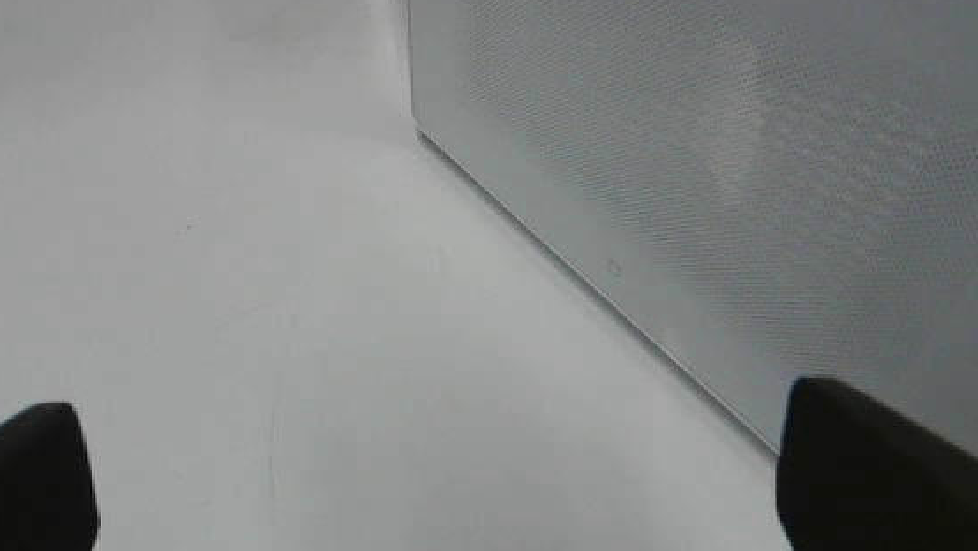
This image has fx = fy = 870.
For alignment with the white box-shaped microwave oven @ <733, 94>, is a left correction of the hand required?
no
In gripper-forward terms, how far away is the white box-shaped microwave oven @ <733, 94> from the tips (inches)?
8.5 inches
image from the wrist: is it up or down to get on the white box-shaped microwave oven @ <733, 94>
up
